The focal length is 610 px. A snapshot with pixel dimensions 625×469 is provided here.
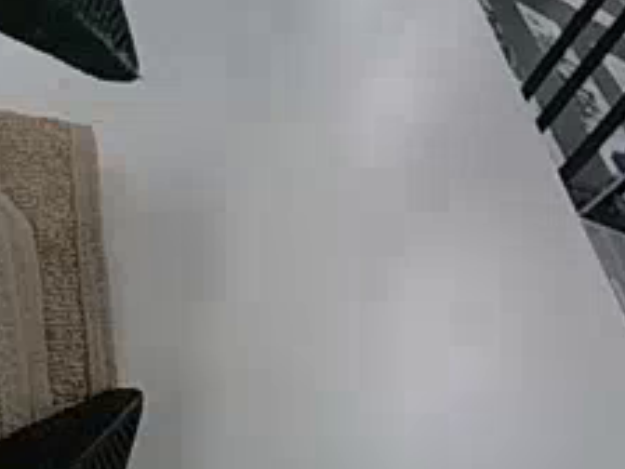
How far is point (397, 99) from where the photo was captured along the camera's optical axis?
44.3 cm

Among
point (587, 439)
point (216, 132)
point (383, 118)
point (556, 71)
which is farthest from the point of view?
point (556, 71)

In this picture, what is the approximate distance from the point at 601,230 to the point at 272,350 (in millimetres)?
2166

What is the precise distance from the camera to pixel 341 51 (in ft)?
1.50

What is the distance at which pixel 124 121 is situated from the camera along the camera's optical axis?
298 millimetres

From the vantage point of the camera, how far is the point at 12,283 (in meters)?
0.20

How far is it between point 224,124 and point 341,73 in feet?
0.44

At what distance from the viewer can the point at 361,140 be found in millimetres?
381

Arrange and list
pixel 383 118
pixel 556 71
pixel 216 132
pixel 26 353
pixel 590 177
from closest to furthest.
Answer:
pixel 26 353 < pixel 216 132 < pixel 383 118 < pixel 590 177 < pixel 556 71

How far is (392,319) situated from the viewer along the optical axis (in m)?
0.28

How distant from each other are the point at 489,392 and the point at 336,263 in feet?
0.31

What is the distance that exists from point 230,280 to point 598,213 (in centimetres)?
241.2

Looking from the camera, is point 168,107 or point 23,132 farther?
point 168,107

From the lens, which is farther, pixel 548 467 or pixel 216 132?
pixel 216 132

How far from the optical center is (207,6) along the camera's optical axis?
1.352ft

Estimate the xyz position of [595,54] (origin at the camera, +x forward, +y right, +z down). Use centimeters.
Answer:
(219.8, 108.1, -68.9)

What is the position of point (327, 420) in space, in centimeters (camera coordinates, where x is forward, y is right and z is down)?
(23.0, 0.6, 7.0)

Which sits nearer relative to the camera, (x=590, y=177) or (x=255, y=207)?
(x=255, y=207)

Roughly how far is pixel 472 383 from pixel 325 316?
7.7 cm

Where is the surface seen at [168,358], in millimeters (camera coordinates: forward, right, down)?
(220, -50, 44)

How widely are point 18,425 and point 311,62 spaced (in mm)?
307

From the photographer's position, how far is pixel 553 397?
290 mm

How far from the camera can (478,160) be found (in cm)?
43.2
